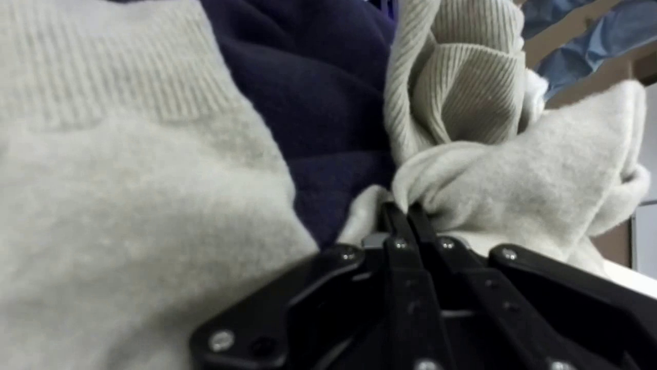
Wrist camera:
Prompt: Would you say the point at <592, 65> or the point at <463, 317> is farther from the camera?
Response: The point at <592, 65>

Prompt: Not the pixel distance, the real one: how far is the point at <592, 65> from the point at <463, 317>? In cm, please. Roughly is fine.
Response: 153 cm

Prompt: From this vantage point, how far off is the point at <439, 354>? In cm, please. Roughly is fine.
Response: 7 cm

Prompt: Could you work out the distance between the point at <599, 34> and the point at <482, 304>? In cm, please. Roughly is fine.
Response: 150 cm

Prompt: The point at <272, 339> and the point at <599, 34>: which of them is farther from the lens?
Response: The point at <599, 34>

